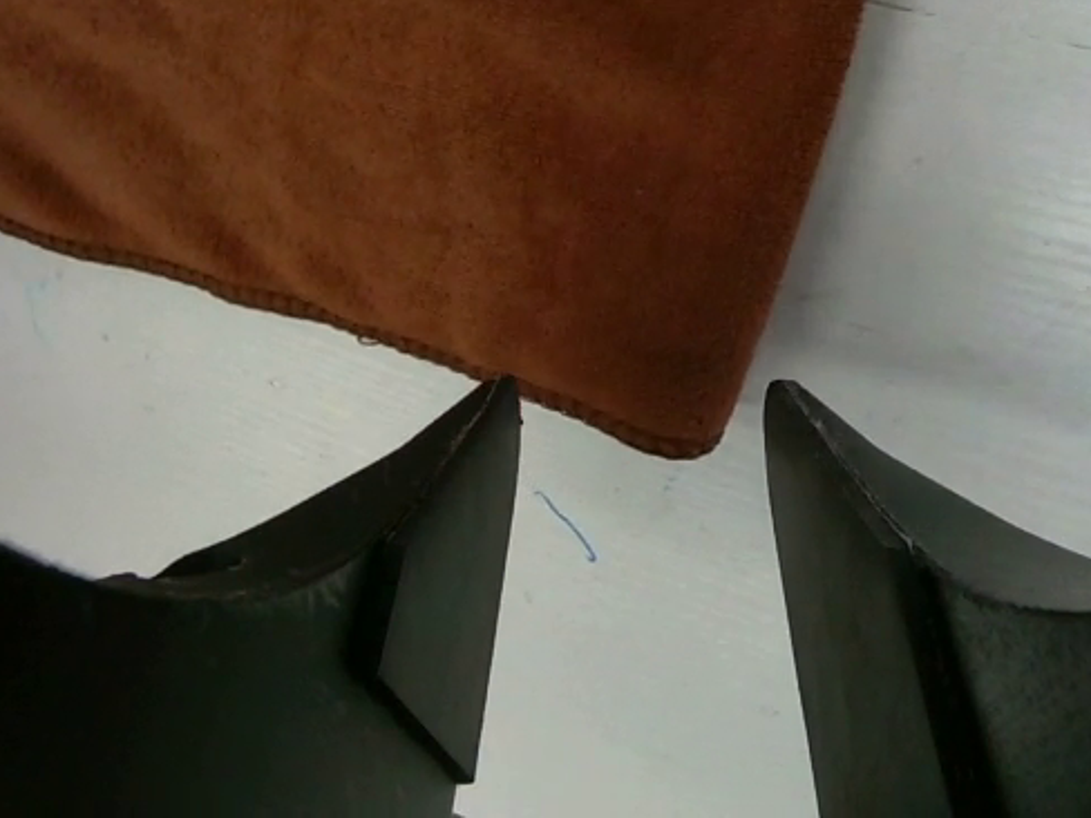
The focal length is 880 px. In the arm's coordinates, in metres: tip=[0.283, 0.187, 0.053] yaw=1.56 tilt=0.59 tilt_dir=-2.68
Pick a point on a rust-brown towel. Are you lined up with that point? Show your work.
Rust-brown towel: at (439, 52)
Going straight down, the gripper lands at: (681, 341)
Gap right in the image: about -0.048 m
Gap up in the image: about 0.053 m
Image right, in the arm's axes = (cos(yaw), sin(yaw)) = (cos(1.56), sin(1.56)) = (0.011, 1.000)
Image up, in the arm's axes = (-sin(yaw), cos(yaw)) = (-1.000, 0.011)
Move = gap right * image right + gap up * image up = -0.048 * (0.011, 1.000) + 0.053 * (-1.000, 0.011) = (-0.054, -0.047) m
Goal = tip + move = (0.283, 0.187) + (-0.054, -0.047) = (0.229, 0.140) m
Distance to move = sqrt((-0.054)^2 + (-0.047)^2) = 0.072 m
Lined up (within 0.02 m)? 0.072 >= 0.02, so no
